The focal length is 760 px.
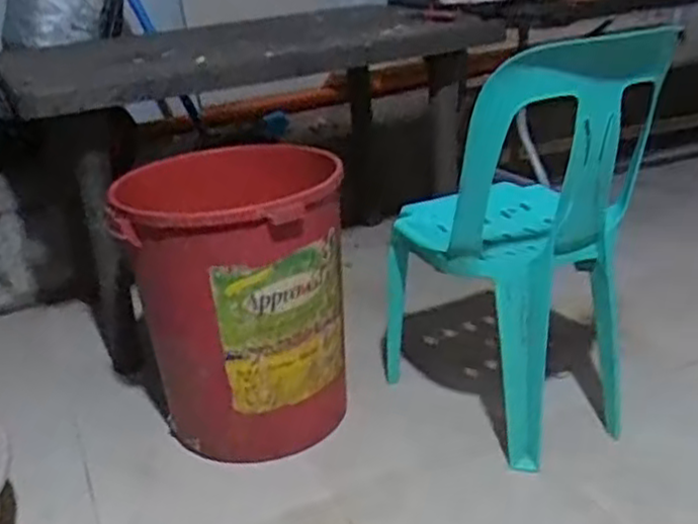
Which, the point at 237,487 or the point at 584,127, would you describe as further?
the point at 237,487

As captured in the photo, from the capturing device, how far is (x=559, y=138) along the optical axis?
7.838 ft

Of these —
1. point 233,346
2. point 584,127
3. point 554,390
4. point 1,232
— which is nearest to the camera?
point 584,127

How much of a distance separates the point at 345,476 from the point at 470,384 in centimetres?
44.7

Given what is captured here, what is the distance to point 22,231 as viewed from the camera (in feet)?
7.28

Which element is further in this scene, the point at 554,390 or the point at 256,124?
the point at 256,124

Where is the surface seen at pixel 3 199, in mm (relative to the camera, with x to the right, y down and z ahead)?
(-998, -180, 2201)

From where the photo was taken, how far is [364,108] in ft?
8.31

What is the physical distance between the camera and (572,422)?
156.4 centimetres

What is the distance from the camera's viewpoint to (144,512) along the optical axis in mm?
1358

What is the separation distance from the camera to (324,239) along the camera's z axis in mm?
1389

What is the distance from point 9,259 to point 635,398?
68.78 inches

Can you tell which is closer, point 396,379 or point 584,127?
point 584,127

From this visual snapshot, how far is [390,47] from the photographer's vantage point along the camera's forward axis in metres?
1.96

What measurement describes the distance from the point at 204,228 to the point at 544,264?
616 mm

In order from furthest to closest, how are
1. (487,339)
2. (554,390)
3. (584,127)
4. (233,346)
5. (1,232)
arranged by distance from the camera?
(1,232) → (487,339) → (554,390) → (233,346) → (584,127)

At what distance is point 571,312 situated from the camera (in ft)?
5.95

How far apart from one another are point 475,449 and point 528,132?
3.424 feet

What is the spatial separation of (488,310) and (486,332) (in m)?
0.40

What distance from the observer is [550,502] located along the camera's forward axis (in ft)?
4.66

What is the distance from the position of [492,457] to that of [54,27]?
1.61 meters

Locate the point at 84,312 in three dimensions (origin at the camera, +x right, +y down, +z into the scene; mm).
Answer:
(-789, 149, 2275)

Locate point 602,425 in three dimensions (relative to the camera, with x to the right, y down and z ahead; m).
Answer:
(0.525, 0.338, 1.588)
